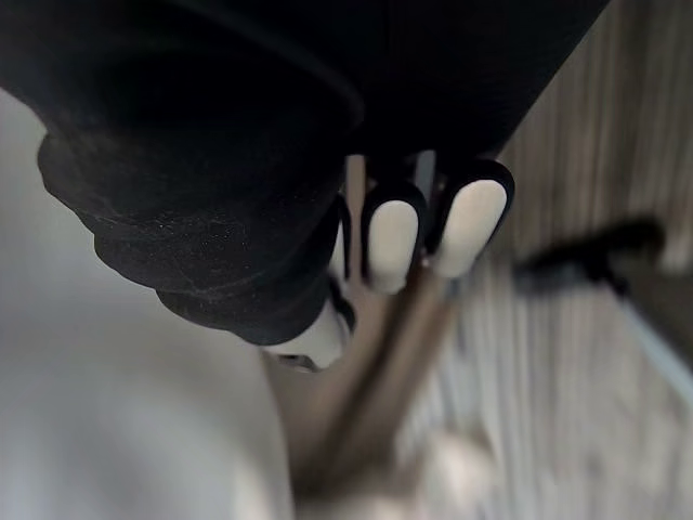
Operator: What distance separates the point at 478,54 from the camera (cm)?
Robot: 7.0 centimeters
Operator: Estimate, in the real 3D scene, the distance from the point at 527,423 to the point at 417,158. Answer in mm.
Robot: 817 millimeters
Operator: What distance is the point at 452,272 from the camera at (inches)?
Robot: 4.3 inches
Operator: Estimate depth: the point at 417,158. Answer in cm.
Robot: 10.4 centimeters
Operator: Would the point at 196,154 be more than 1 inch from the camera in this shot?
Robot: Yes
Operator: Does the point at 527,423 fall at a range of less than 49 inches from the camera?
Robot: Yes
